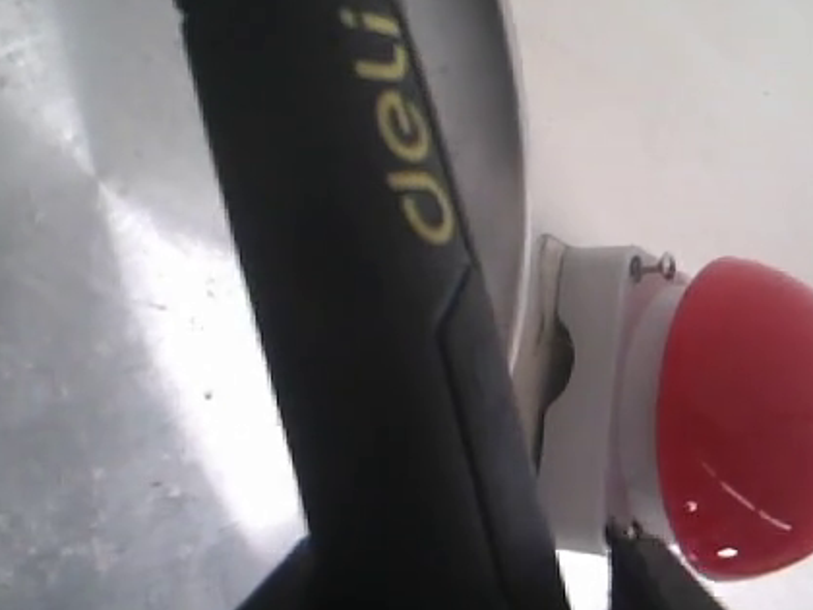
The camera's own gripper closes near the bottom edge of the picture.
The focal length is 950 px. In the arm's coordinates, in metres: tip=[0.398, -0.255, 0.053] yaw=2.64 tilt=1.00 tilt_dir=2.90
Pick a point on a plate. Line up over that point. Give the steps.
Plate: pixel (39, 415)
Where the gripper would land: (153, 516)
Gap right in the image ≈ -0.017 m
Gap up in the image ≈ 0.019 m
Image right, in the arm's axes = (cos(yaw), sin(yaw)) = (cos(2.64), sin(2.64)) = (-0.877, 0.481)
Image up, in the arm's axes = (-sin(yaw), cos(yaw)) = (-0.481, -0.877)
Move = gap right · image right + gap up · image up = -0.017 · (-0.877, 0.481) + 0.019 · (-0.481, -0.877) = (0.006, -0.025) m
Goal = tip + move = (0.398, -0.255) + (0.006, -0.025) = (0.404, -0.280) m
Distance to move = √(0.006² + (-0.025)²) = 0.026 m
Lined up already (within 0.02 m)? 0.026 ≥ 0.02, so no
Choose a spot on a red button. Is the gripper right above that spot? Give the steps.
Red button: pixel (765, 415)
Where the gripper would land: (153, 516)
Gap right in the image ≈ 0.135 m
Gap up in the image ≈ 0.001 m
Image right, in the arm's axes = (cos(yaw), sin(yaw)) = (cos(2.64), sin(2.64)) = (-0.877, 0.481)
Image up, in the arm's axes = (-sin(yaw), cos(yaw)) = (-0.481, -0.877)
Move = gap right · image right + gap up · image up = 0.135 · (-0.877, 0.481) + 0.001 · (-0.481, -0.877) = (-0.119, 0.064) m
Goal = tip + move = (0.398, -0.255) + (-0.119, 0.064) = (0.279, -0.191) m
Distance to move = √((-0.119)² + 0.064²) = 0.135 m
Lined up (within 0.02 m)? 0.135 ≥ 0.02, so no
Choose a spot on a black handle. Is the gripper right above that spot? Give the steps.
Black handle: pixel (384, 316)
Where the gripper would land: (153, 516)
Gap right in the image ≈ -0.026 m (measured in the arm's xy plane; from this camera angle, the point appears right of the landing spot)
Gap up in the image ≈ 0.038 m
Image right, in the arm's axes = (cos(yaw), sin(yaw)) = (cos(2.64), sin(2.64)) = (-0.877, 0.481)
Image up, in the arm's axes = (-sin(yaw), cos(yaw)) = (-0.481, -0.877)
Move = gap right · image right + gap up · image up = -0.026 · (-0.877, 0.481) + 0.038 · (-0.481, -0.877) = (0.005, -0.046) m
Goal = tip + move = (0.398, -0.255) + (0.005, -0.046) = (0.403, -0.301) m
Distance to move = √(0.005² + (-0.046)²) = 0.046 m
Lined up (within 0.02 m)? 0.046 ≥ 0.02, so no
